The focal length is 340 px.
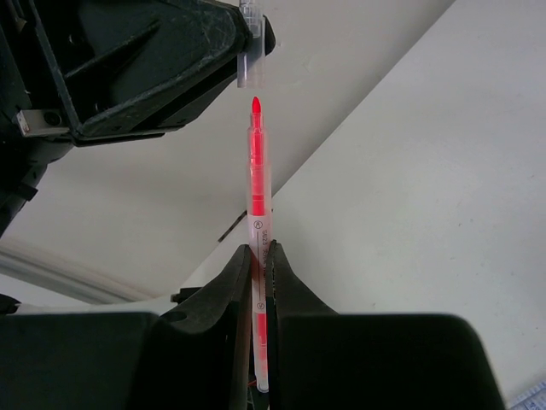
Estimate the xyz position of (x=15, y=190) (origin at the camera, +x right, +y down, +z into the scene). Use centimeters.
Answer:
(-17.1, -1.1, 22.0)

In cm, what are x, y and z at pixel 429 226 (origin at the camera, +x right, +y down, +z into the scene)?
(17.6, 2.2, 38.2)

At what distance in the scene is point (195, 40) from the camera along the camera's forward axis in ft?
0.375

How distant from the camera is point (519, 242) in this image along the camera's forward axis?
0.999 feet

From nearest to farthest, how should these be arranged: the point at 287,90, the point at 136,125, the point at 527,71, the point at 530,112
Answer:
the point at 136,125 → the point at 530,112 → the point at 527,71 → the point at 287,90

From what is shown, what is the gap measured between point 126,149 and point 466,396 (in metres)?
0.618

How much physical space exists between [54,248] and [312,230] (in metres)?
0.494

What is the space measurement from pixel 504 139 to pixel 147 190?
0.554 m

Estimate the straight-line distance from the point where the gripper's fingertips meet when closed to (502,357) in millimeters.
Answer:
250

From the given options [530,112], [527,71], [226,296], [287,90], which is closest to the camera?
[226,296]

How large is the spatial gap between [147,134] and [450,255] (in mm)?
315

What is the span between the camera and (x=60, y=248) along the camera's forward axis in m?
0.640

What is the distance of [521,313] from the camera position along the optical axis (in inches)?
10.92

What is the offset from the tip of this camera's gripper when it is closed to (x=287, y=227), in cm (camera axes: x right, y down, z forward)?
(2.8, 1.6, 43.7)

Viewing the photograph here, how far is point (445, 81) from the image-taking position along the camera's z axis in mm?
476

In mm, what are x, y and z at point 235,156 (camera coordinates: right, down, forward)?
(-73, -95, 633)

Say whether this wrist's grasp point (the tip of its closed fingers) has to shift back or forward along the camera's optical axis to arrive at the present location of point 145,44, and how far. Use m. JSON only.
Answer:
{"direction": "back", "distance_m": 0.022}

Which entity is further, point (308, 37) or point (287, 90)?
point (287, 90)

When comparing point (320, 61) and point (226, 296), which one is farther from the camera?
point (320, 61)

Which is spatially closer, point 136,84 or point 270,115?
point 136,84

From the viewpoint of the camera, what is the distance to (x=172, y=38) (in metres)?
0.120

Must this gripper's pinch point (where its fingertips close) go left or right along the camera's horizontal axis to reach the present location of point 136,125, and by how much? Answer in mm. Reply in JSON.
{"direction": "left", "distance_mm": 60}

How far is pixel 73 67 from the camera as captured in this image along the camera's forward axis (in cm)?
13.9

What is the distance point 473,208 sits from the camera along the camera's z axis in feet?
1.158

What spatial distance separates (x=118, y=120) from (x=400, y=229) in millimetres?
353

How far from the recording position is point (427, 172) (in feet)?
1.378

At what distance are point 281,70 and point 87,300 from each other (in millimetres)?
581
